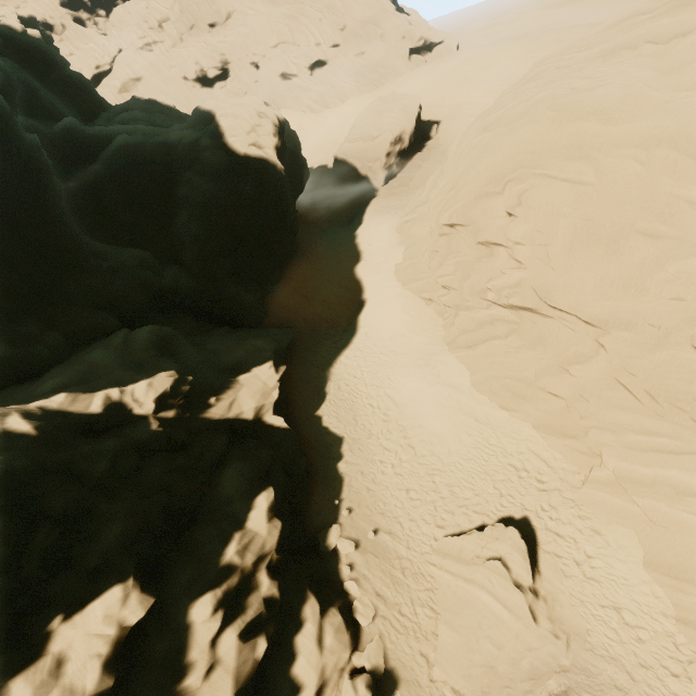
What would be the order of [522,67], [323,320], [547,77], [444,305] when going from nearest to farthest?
[547,77]
[444,305]
[323,320]
[522,67]

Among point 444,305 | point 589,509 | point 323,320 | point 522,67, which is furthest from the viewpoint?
point 522,67

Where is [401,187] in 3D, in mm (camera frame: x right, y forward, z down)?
(5380, 34781, -16032)

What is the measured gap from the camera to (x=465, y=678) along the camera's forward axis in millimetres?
10328

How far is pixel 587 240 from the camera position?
11.5 meters

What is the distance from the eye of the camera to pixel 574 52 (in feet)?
46.2

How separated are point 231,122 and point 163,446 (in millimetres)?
23740

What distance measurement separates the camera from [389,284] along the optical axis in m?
23.8

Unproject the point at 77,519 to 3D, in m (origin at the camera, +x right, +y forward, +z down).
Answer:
(-7.64, 9.84, 4.84)

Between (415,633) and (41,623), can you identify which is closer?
(41,623)

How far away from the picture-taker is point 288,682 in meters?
9.95

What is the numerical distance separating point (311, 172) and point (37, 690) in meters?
46.6

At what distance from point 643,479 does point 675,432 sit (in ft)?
5.93

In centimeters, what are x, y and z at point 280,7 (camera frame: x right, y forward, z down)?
(-1010, 5172, -5067)

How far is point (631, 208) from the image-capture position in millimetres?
10844

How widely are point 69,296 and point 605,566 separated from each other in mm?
26857

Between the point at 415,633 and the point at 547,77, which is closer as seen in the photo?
the point at 415,633

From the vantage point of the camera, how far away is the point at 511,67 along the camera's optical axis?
4003 centimetres

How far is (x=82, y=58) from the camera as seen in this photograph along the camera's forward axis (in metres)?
54.4

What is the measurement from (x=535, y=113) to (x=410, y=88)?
1625 inches

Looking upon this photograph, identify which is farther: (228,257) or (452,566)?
(228,257)

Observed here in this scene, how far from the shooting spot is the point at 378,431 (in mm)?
17969

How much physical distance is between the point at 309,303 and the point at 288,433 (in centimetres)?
1188
